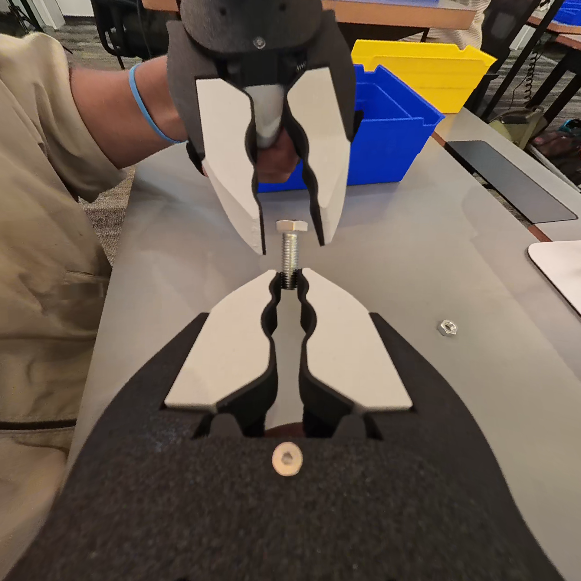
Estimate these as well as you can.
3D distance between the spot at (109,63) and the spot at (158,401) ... 3946 mm
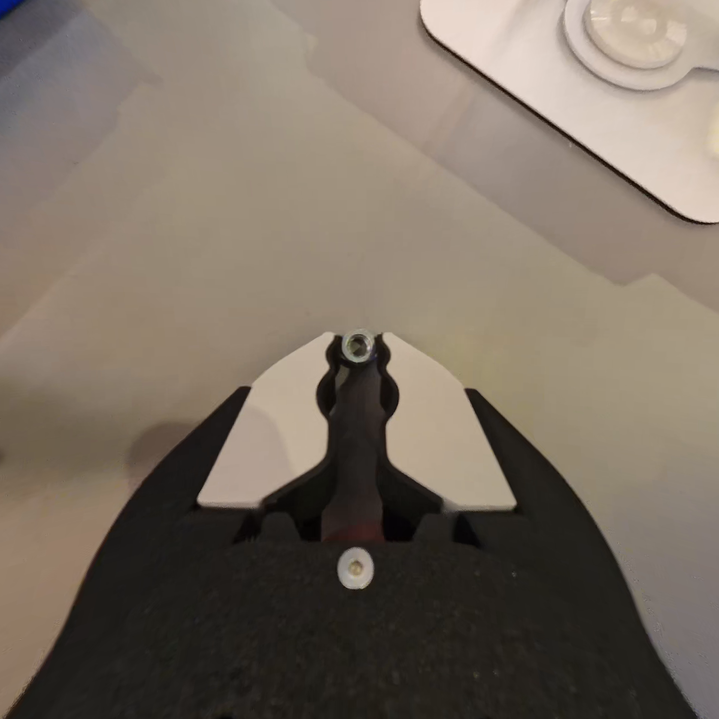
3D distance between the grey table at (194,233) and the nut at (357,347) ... 100 mm
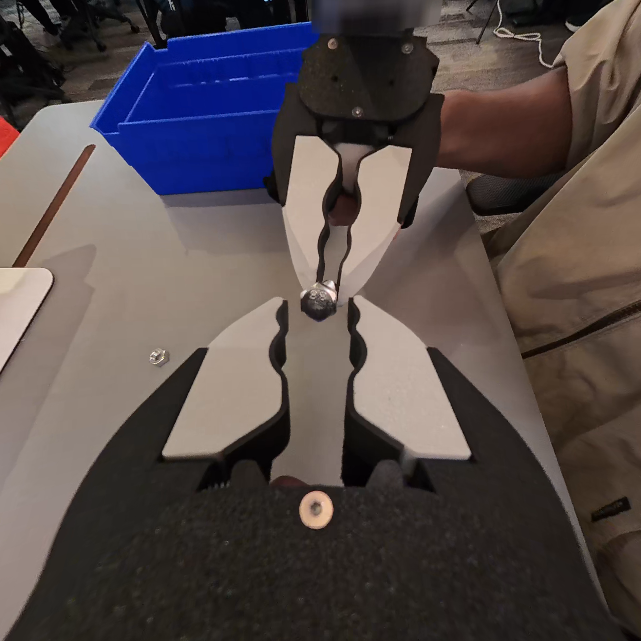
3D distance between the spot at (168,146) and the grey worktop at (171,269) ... 145 mm
